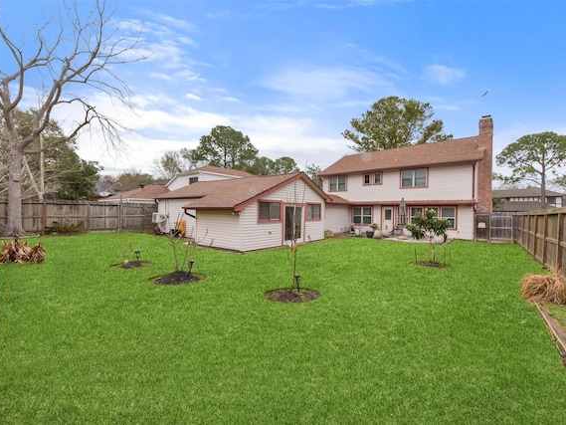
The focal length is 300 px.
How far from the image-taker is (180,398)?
2.85m

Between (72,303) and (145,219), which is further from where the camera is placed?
(145,219)

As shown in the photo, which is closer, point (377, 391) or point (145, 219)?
point (377, 391)

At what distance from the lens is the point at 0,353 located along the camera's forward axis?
3.75m

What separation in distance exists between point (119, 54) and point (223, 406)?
16191mm

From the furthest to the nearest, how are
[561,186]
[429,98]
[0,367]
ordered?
[561,186] → [429,98] → [0,367]

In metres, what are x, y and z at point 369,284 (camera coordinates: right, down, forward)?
(2.01, 1.66, 6.80)

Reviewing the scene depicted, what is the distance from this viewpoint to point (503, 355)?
3.47 m

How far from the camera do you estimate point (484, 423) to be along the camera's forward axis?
95.2 inches

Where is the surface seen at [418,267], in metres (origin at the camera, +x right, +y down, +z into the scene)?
(3.93, 1.59, 8.47)

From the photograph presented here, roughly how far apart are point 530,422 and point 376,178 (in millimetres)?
18061

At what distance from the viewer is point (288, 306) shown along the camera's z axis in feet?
17.7

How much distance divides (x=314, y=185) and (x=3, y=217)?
14.8 m

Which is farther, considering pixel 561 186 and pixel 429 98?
pixel 561 186

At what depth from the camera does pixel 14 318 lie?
4.84 meters

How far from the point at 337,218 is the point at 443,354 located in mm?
16129

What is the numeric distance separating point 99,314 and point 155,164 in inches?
1669

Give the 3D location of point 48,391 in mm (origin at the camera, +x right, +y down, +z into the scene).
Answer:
(-2282, 1747, 3008)

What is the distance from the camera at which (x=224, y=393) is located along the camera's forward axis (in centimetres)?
291

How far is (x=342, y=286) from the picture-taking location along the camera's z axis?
667 centimetres

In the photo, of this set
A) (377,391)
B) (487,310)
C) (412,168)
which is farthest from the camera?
(412,168)

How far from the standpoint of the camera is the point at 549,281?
18.0 feet

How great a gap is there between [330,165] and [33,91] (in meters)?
18.6
